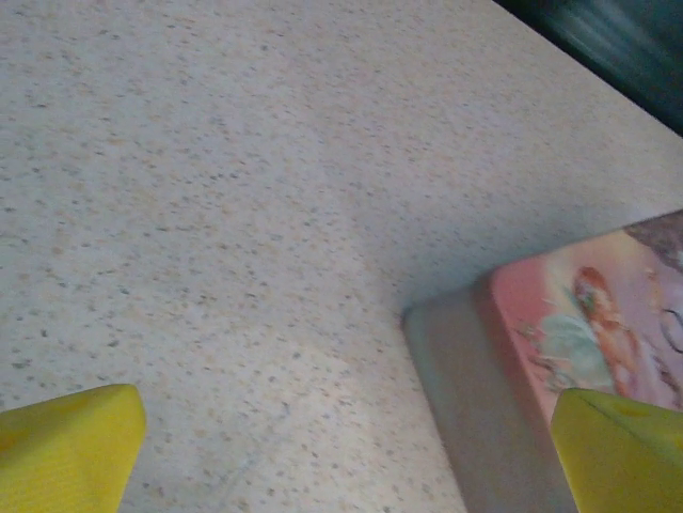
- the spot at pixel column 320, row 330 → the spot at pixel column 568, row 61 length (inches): 19
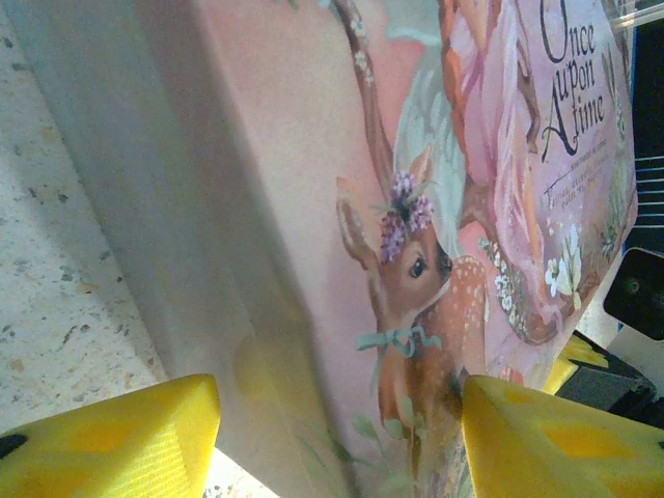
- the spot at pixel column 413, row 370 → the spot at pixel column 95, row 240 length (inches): 4
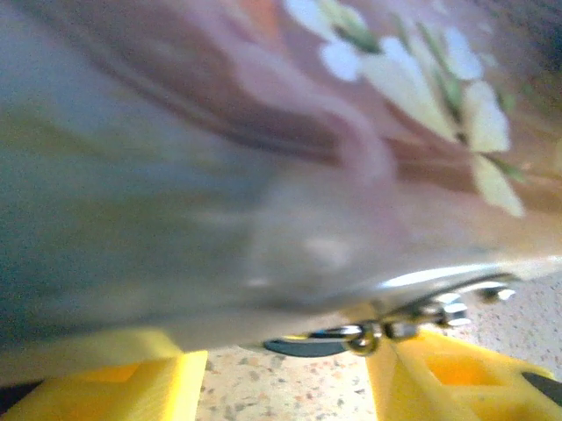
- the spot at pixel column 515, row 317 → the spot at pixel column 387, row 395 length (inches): 5
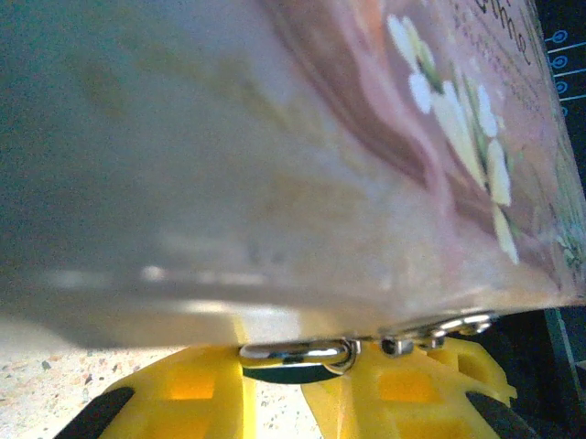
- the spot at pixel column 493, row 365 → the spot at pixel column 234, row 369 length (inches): 4
